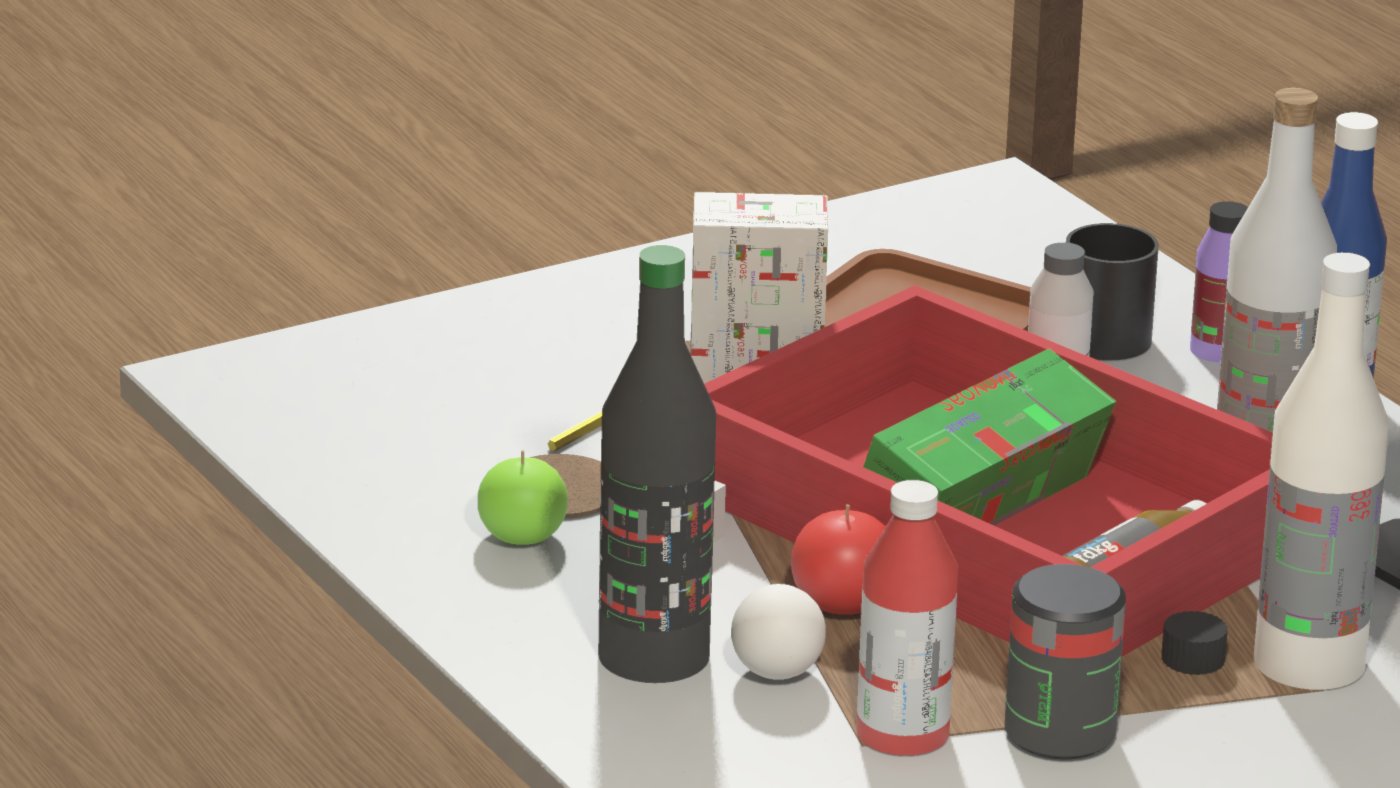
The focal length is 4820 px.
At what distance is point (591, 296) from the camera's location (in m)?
3.769

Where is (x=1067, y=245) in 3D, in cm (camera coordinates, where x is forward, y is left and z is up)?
(361.8, -27.6, 11.1)

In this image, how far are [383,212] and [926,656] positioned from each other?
2.309 m

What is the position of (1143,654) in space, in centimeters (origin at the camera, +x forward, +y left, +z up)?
(328.9, -30.2, -17.8)

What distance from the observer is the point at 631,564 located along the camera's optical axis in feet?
10.516

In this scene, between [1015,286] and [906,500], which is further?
[1015,286]

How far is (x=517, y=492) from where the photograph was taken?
337.5 centimetres

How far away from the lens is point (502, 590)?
335.1 centimetres

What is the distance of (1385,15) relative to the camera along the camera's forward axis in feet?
19.452

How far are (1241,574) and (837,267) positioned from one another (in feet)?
1.895

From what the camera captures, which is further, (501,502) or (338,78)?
(338,78)

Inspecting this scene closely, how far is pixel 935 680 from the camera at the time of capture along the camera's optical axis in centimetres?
314.5

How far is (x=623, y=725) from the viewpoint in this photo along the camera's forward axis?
10.477 ft

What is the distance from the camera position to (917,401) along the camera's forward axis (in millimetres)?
3611

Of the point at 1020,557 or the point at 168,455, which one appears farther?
the point at 168,455

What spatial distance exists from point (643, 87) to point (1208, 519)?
244.9 centimetres

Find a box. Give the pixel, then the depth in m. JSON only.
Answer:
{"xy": [755, 276], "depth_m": 3.544}

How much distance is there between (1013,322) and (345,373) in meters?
0.520
